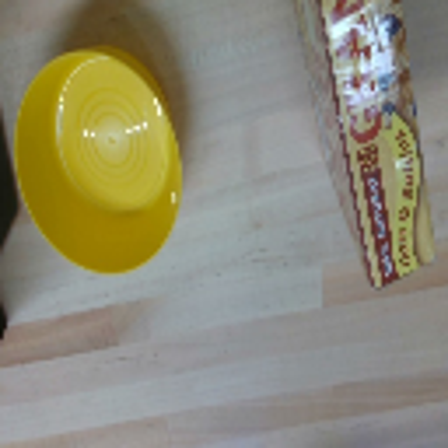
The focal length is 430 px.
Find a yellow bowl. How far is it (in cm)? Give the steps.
Pixel: (96, 162)
Edges: (15, 161), (180, 161)
Size in pixels = 180 - 15 = 165 px
Real size ~ 12.2 cm
Depth = focal length * real size / size in pixels = 430 * 12.2 / 165 = 31.8 cm
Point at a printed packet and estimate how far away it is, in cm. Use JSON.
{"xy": [372, 131], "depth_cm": 21.8}
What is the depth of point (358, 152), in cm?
22.2
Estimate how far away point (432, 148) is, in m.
0.346
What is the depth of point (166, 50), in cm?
32.0
